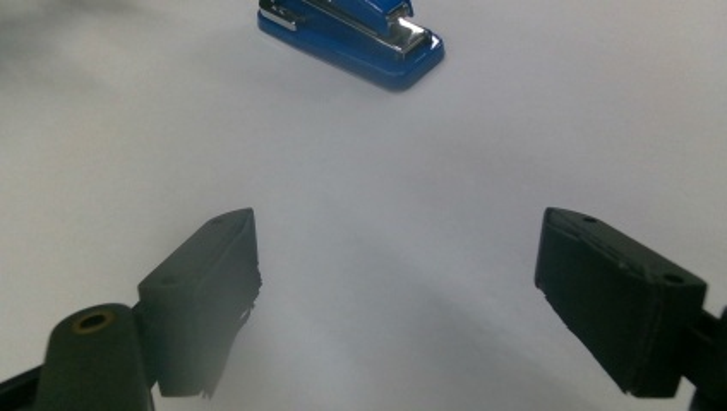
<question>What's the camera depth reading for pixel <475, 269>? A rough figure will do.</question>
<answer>15cm</answer>
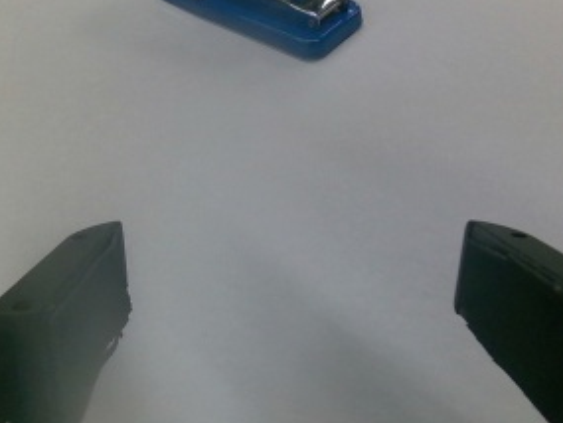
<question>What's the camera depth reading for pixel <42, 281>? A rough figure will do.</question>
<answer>7cm</answer>
